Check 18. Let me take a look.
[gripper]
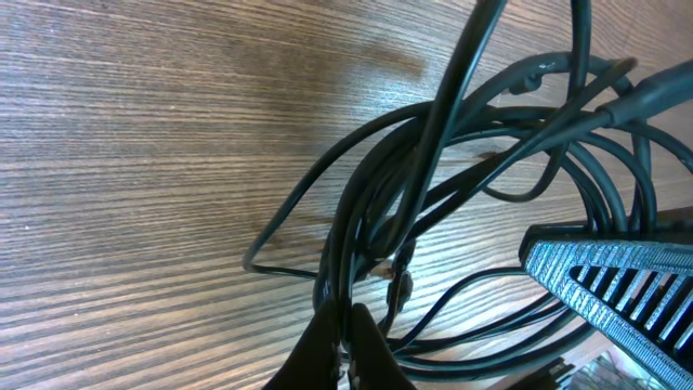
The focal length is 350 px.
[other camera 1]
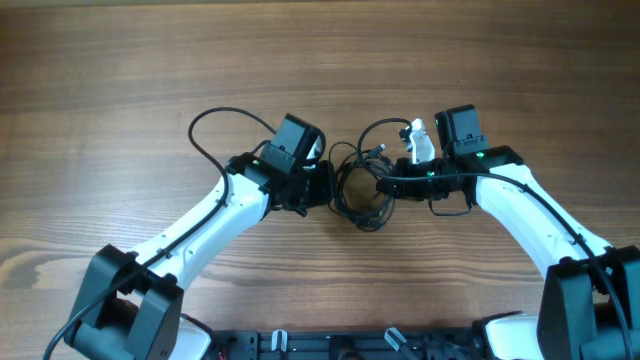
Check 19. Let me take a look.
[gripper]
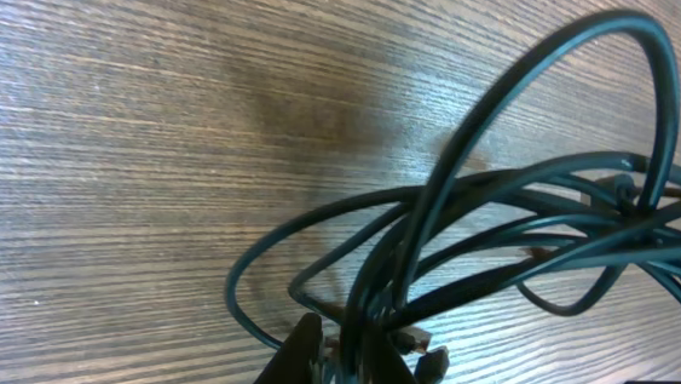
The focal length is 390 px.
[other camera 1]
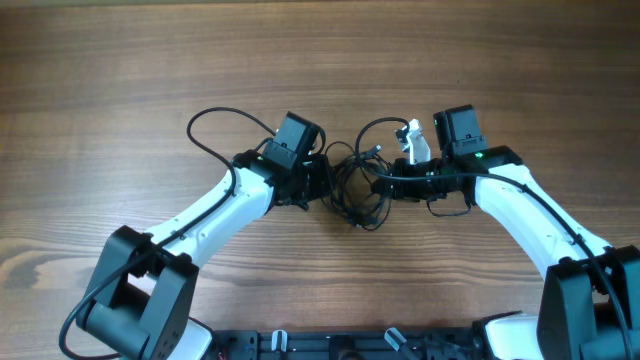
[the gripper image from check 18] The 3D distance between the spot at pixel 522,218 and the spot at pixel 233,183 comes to 0.237 metres.
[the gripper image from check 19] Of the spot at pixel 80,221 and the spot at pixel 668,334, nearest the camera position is the spot at pixel 80,221.
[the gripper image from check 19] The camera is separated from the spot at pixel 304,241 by 0.153 metres.
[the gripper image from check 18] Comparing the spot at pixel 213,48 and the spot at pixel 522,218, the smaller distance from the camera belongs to the spot at pixel 213,48.
